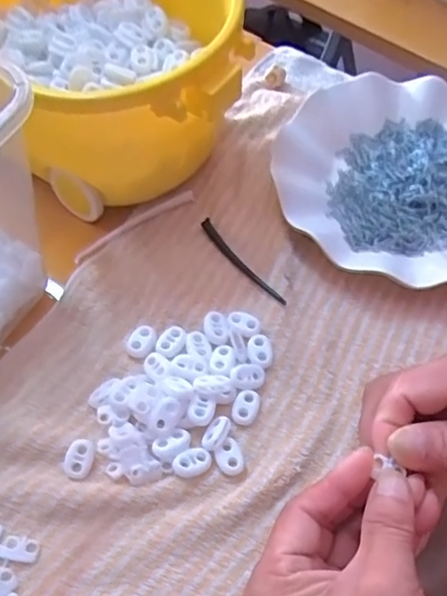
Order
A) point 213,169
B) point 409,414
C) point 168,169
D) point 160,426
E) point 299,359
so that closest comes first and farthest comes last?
point 409,414 < point 160,426 < point 299,359 < point 168,169 < point 213,169

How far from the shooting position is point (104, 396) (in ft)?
1.098

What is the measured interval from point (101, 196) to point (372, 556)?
28.3 cm

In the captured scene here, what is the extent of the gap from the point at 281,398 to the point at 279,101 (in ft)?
0.824

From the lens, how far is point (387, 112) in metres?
0.473

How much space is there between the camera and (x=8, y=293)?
0.346 m

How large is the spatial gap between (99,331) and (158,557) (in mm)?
143

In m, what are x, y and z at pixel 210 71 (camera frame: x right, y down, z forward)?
(-0.007, -0.123, 0.353)

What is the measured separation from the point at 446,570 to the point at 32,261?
34.0 centimetres

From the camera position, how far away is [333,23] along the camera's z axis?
587 millimetres

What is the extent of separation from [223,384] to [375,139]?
23.1cm

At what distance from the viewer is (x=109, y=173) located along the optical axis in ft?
1.264

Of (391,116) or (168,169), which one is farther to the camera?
(391,116)

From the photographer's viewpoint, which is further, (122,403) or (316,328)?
(316,328)

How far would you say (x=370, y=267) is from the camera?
385 mm

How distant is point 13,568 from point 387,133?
38.4cm

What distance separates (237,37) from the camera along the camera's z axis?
37.1 cm

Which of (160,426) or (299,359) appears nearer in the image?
(160,426)

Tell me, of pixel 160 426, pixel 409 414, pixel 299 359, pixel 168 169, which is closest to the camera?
pixel 409 414

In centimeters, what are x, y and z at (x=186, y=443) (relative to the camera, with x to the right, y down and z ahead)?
(-2.1, 8.2, 31.7)

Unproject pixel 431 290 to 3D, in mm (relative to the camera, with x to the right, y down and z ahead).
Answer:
(134, -4, 382)

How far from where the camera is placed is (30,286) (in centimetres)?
35.5

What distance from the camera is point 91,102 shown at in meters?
0.335
